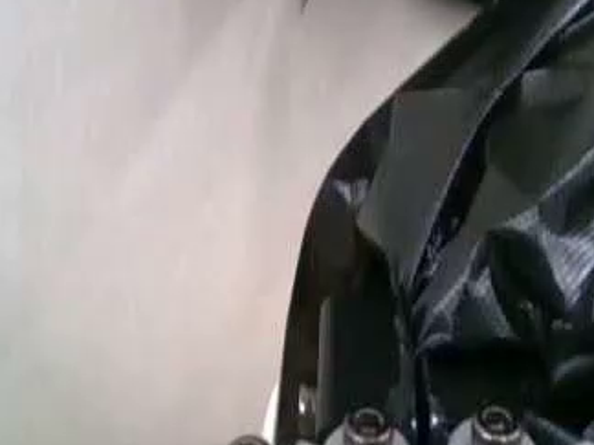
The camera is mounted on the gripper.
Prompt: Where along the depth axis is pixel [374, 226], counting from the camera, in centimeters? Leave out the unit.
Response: 13.3

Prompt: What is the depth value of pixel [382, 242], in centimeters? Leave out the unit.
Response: 12.9

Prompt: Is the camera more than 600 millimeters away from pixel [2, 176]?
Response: no

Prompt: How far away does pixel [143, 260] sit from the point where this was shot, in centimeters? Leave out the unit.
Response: 44.0

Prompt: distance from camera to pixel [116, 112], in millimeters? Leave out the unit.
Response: 391

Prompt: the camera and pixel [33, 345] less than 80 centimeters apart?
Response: yes

